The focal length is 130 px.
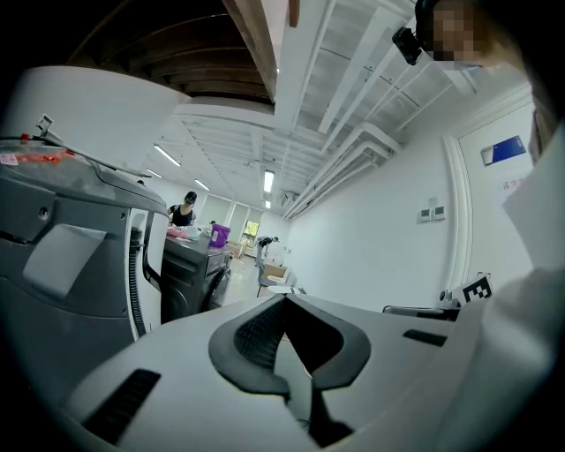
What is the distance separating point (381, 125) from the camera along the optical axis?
1.073m

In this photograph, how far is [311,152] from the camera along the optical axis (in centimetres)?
205.3

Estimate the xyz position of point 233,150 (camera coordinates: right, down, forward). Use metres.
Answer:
(-1.066, -1.746, 2.620)

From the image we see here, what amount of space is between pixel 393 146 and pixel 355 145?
1.415 ft

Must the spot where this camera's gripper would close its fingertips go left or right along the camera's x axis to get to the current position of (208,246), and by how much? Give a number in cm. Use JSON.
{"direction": "left", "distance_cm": 52.5}

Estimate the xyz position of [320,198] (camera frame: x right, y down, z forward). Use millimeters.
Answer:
(942, -744, 3093)

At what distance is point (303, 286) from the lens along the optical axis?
8.594ft

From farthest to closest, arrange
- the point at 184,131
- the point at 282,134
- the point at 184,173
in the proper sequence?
1. the point at 184,173
2. the point at 184,131
3. the point at 282,134

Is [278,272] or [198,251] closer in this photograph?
[198,251]

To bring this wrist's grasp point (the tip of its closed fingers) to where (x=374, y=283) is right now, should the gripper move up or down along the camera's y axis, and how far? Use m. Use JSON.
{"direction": "down", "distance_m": 0.440}

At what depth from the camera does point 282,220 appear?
204.71 inches

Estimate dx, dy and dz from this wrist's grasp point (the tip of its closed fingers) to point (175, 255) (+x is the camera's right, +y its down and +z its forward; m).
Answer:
(-0.596, 0.093, 0.509)

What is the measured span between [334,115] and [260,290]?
3141 mm

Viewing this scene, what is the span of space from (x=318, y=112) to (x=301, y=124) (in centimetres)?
25.4

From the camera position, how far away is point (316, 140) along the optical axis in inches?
67.87

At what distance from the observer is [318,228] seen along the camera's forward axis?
111.81 inches

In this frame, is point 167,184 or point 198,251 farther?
point 167,184

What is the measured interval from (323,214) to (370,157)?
61.78 inches

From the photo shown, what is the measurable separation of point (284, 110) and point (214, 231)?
1429 mm

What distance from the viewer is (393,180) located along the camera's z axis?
106.2cm

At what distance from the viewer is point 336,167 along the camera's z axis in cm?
172.0

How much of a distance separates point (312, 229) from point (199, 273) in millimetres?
2837

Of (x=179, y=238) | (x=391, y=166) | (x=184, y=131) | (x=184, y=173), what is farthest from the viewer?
(x=184, y=173)

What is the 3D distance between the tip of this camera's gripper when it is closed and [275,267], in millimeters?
3343

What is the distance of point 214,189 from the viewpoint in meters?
4.588

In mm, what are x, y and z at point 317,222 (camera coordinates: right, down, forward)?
(811, -141, 2972)

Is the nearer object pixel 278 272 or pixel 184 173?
pixel 278 272
